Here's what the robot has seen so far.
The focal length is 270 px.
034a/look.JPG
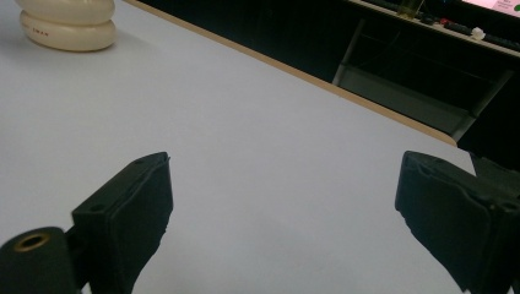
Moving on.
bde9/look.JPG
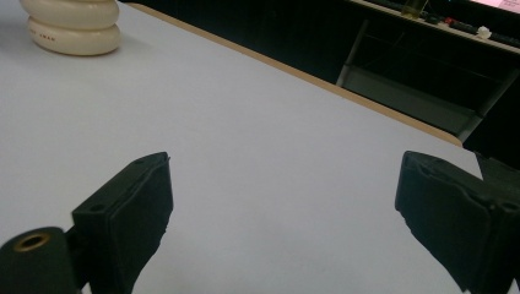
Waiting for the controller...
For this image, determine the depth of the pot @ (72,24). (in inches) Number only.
12.5

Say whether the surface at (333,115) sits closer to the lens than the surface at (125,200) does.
nope

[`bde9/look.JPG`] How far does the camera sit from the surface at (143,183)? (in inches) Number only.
2.9

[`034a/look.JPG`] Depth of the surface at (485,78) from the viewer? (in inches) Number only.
55.6

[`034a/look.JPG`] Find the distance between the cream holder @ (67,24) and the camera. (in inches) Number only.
12.4

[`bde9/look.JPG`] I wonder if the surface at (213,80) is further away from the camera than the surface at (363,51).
nope

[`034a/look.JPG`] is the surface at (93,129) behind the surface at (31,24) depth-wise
nope

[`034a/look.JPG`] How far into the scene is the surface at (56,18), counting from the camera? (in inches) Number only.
12.0

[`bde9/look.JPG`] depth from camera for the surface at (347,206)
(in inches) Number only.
9.1

